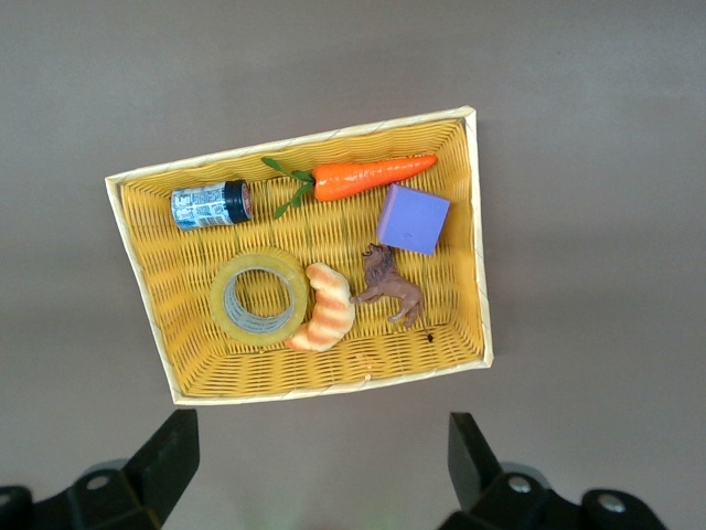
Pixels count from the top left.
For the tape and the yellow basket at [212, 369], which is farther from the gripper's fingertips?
The yellow basket.
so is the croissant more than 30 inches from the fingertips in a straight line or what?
No.
